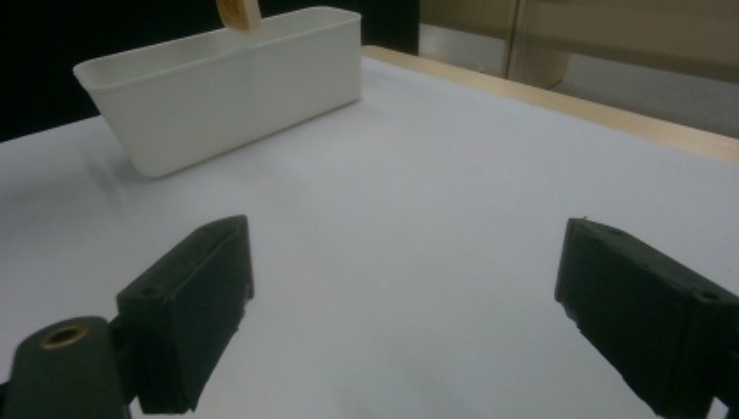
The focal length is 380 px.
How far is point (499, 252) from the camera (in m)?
0.259
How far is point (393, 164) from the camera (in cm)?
35.2
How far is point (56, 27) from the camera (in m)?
0.520
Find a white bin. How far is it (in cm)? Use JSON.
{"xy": [196, 93], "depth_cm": 34.0}
